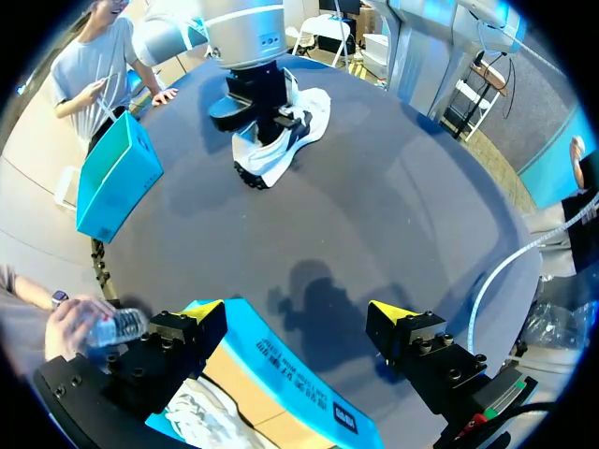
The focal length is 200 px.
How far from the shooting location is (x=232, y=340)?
0.188 metres

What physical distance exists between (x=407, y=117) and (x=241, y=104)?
43.2 centimetres

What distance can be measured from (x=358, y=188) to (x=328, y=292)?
200mm

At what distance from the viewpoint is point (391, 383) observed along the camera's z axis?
244mm

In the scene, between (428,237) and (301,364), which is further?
(428,237)

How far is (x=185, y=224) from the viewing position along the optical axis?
383 mm

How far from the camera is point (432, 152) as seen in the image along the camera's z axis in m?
0.368

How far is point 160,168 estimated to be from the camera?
0.436 meters

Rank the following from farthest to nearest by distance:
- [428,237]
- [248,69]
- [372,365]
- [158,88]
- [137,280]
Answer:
[158,88]
[137,280]
[428,237]
[372,365]
[248,69]

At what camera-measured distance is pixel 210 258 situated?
1.158 ft

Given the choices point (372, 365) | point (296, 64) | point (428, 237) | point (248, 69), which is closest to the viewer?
point (248, 69)

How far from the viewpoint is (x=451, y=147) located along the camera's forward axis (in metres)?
0.368

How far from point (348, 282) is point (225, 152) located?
0.392 metres

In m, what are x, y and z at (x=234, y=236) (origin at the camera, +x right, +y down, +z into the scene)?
(-0.120, 0.014, 0.360)

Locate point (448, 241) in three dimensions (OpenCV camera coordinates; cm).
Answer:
(29.8, 2.6, 30.8)

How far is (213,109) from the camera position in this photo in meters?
0.228

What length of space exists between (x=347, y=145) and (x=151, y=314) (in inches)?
23.18

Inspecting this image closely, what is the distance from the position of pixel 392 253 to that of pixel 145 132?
0.882m

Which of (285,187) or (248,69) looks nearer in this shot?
(248,69)

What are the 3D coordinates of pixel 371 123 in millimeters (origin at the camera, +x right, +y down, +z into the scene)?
(178, -258, 409)

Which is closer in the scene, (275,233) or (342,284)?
(342,284)

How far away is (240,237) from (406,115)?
515 millimetres

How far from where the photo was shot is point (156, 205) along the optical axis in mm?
413
